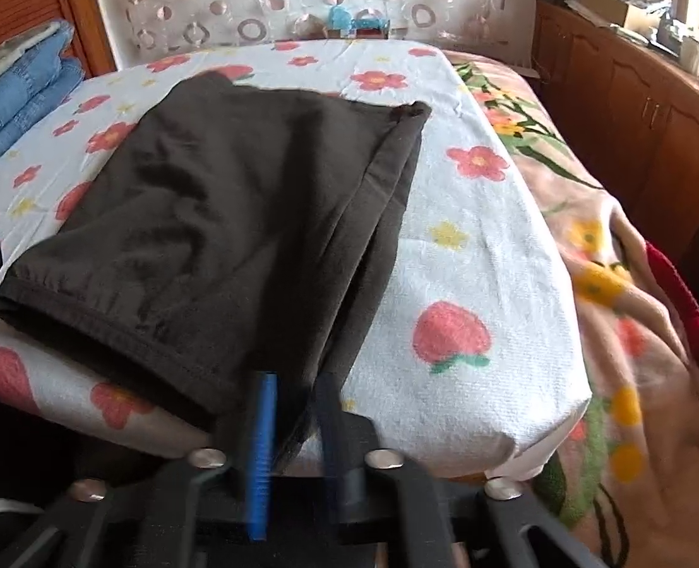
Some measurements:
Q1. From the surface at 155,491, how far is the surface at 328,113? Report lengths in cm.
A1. 27.2 cm

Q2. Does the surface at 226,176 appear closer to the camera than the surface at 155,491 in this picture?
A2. No

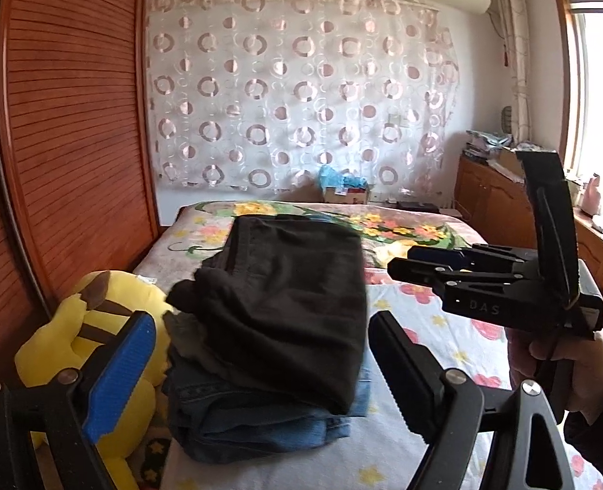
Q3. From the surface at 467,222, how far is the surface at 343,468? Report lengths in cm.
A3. 221.9 cm

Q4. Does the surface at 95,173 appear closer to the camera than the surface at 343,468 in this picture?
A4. No

